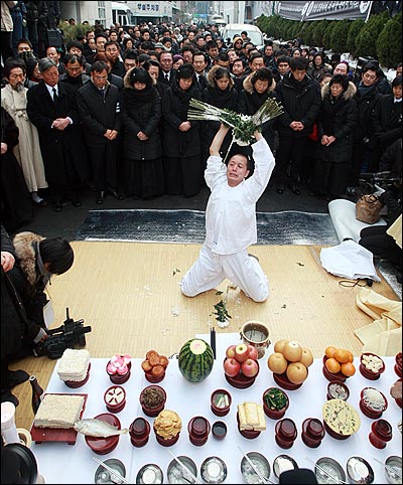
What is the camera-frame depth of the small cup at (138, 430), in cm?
175.7
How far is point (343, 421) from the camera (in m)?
1.833
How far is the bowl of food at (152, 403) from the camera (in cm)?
189.9
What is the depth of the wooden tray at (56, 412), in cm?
176.1
